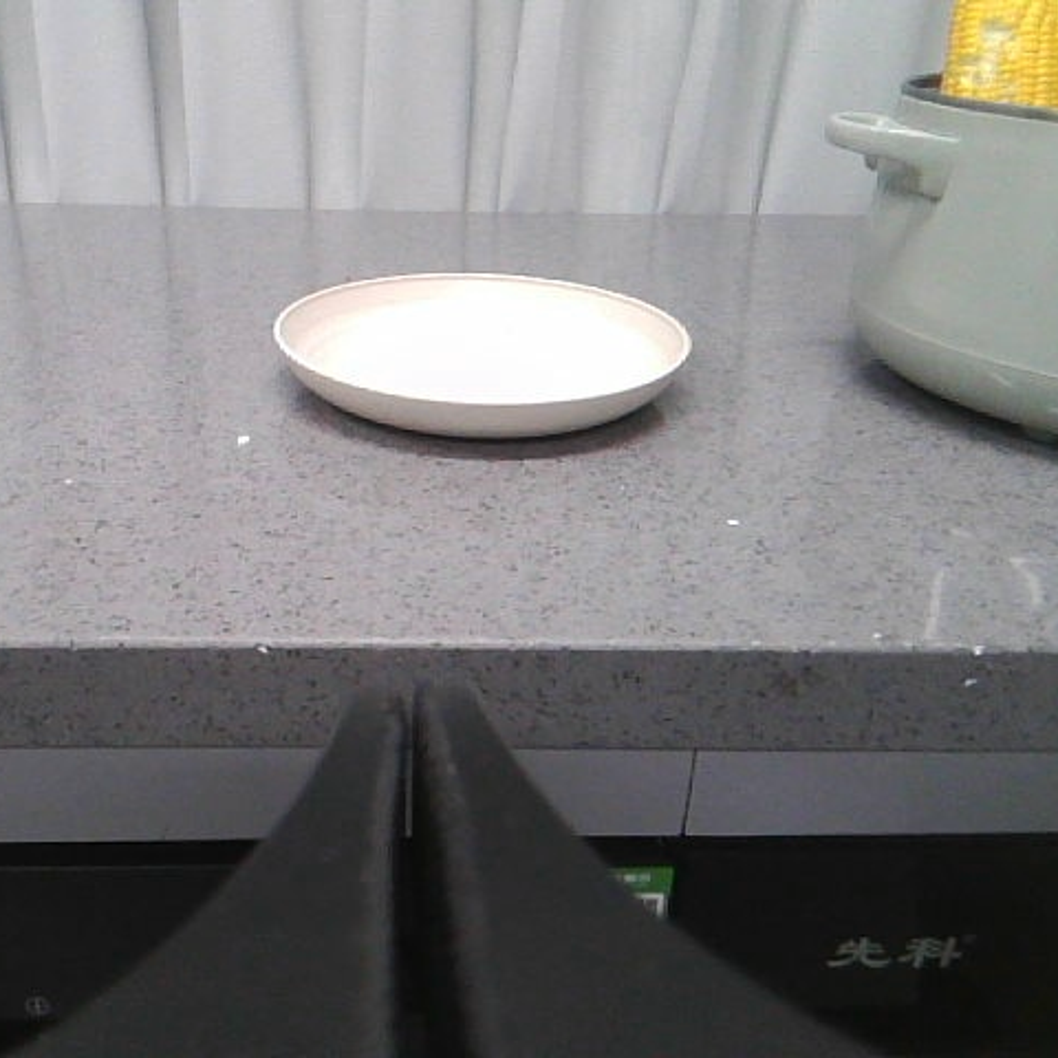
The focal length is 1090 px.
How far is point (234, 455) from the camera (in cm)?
45.3
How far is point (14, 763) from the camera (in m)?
0.35
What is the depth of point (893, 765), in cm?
36.2
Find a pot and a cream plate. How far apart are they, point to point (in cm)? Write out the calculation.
Pot: pixel (995, 263), depth ≈ 44.3 cm
Cream plate: pixel (433, 353), depth ≈ 55.1 cm
Gap in the image plane ≈ 22.4 cm
Depth gap = 55.1 − 44.3 = 10.8 cm
Straight-line distance = √(gap in the image plane² + depth gap²) = √(22.4² + 10.8²) = 24.9 cm
